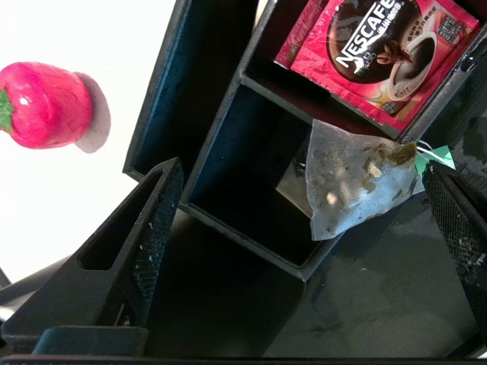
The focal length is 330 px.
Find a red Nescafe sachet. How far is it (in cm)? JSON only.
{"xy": [383, 55], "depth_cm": 15.9}
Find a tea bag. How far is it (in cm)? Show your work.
Location: (357, 187)
Edge pixels: (305, 181), (415, 168)
Apparent size = sqrt((415 - 305)^2 + (181 - 168)^2) = 111 px
Real size: about 4.6 cm
Depth = focal length * real size / apparent size = 330 * 4.6 / 111 = 13.7 cm
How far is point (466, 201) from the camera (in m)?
0.109
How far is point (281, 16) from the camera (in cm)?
14.5
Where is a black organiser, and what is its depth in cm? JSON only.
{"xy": [236, 152], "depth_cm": 19.3}
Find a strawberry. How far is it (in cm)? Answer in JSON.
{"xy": [40, 104], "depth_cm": 26.1}
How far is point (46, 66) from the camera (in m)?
0.270
